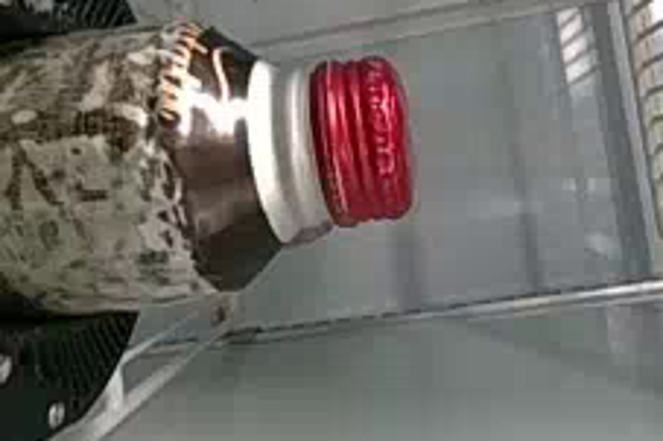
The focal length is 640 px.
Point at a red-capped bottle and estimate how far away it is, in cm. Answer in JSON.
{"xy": [77, 173], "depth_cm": 13.3}
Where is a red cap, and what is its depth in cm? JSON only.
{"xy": [363, 141], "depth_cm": 13.6}
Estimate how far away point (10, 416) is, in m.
0.12
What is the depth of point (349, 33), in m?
0.42
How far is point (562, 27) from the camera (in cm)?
41.6
